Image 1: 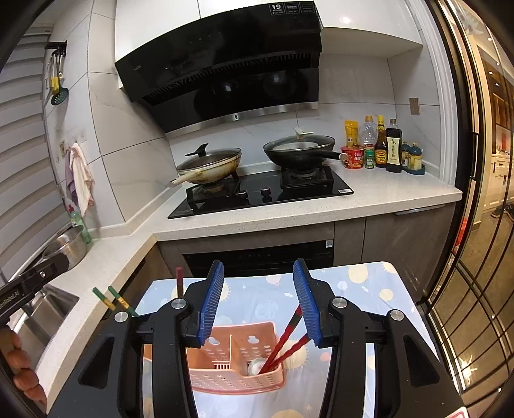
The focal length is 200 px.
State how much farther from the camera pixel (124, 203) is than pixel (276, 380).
Around 50 cm, I think.
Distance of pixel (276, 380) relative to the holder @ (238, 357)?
Straight line: 7 cm.
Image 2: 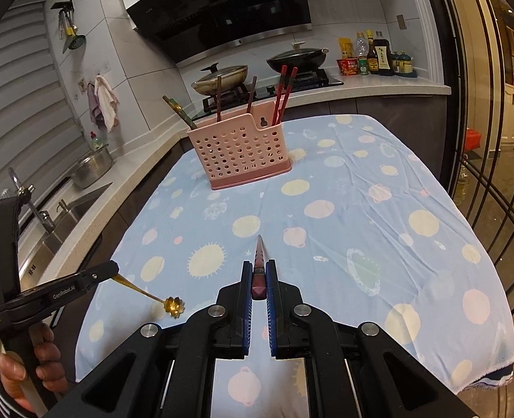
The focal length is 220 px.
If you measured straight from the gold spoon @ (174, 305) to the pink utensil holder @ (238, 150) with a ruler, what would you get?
31 cm or so.
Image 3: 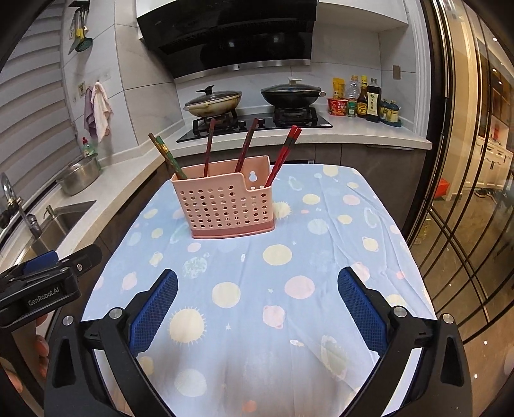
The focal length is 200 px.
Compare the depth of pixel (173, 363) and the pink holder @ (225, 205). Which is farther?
the pink holder @ (225, 205)
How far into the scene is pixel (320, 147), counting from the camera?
Estimated at 78 cm.
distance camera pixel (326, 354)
I'd estimate 21 cm.
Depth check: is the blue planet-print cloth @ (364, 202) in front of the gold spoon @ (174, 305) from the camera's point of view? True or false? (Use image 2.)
False.
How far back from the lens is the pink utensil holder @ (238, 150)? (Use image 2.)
43 cm.
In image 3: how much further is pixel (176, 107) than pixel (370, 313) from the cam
106 cm, approximately.
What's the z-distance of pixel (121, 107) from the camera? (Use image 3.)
That's 66 cm.
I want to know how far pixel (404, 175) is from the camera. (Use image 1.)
Maybe 74 cm.
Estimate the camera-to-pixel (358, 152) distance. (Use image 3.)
77 cm from the camera.
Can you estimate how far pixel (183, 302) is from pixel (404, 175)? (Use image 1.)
Estimated: 101 cm.
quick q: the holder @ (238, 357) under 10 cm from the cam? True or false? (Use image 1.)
False.
